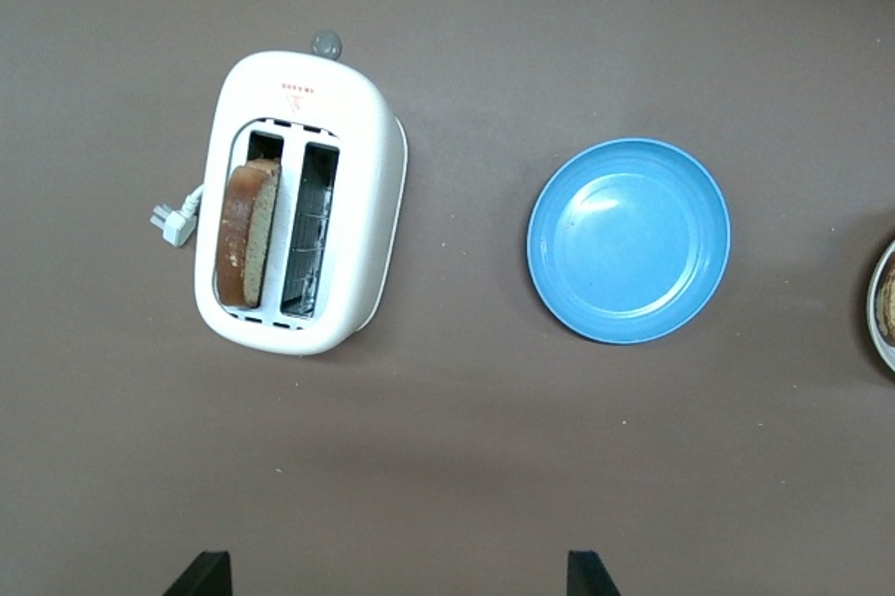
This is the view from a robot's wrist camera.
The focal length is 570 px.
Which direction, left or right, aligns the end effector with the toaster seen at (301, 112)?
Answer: Left, no doubt.
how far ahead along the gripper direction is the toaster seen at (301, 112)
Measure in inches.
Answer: Roughly 10.2 in ahead of the tips.
